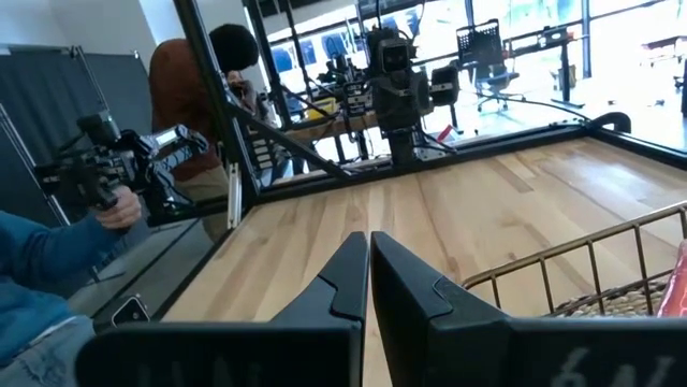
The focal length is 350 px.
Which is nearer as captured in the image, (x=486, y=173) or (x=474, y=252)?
(x=474, y=252)

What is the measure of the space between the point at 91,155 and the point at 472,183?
671mm

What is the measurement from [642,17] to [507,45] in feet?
3.58

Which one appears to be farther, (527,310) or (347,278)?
(527,310)

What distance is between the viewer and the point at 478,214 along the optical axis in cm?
48.5

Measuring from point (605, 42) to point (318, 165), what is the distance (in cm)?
360.6

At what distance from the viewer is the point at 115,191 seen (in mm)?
620

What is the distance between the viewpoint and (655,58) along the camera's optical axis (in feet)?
9.72

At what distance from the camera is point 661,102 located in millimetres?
2691

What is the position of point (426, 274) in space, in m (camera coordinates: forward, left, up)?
(0.077, -0.018, -0.018)

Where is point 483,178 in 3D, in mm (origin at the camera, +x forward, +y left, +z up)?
(595, -239, 24)

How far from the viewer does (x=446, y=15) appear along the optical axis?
311.3cm

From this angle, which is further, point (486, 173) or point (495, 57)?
point (495, 57)

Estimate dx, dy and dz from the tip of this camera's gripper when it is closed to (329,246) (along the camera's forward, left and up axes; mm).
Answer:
(401, 31, -59)

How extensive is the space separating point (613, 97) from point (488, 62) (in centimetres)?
112.7

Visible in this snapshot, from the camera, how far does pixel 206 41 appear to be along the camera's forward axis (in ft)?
2.27

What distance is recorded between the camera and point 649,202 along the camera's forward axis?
1.346 ft

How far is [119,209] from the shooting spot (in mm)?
615

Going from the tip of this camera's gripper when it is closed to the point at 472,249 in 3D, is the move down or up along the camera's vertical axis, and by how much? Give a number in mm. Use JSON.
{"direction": "down", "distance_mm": 49}

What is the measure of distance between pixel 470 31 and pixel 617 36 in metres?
1.28

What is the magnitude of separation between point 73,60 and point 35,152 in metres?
0.83

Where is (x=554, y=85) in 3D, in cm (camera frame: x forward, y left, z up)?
(324.0, -197.0, 100.1)

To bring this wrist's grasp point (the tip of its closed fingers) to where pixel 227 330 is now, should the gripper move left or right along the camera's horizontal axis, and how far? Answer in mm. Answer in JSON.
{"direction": "left", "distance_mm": 22}

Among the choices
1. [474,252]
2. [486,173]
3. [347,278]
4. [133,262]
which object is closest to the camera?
[347,278]

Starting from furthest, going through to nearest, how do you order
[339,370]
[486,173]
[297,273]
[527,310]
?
[486,173] → [297,273] → [527,310] → [339,370]

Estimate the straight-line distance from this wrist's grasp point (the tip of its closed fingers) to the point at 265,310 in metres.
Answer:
0.33

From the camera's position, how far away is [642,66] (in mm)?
3028
